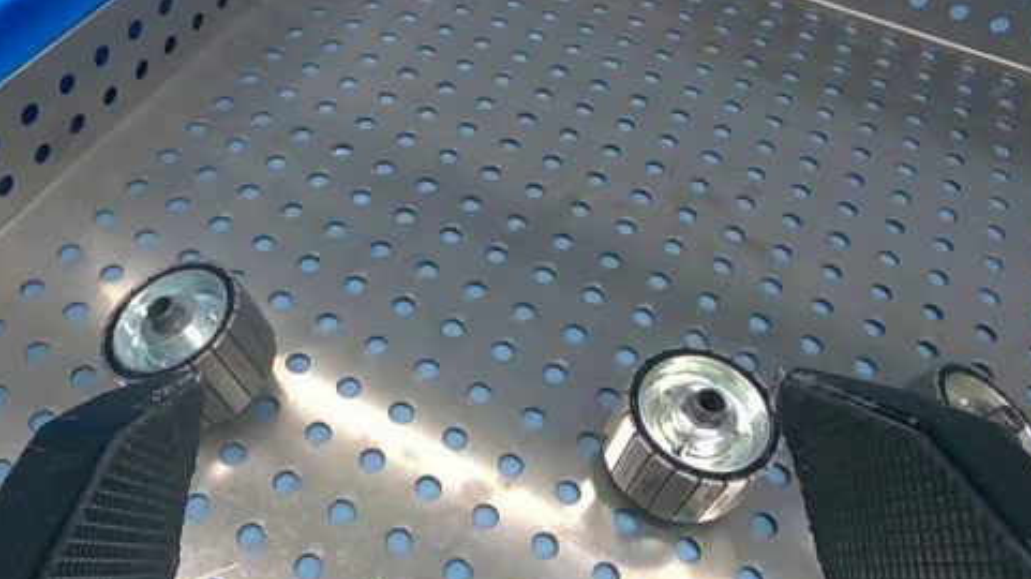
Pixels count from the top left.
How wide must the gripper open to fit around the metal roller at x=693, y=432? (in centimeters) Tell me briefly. Around 3.2cm, I'd say.
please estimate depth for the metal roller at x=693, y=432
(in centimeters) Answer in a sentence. The depth is 20.1cm.
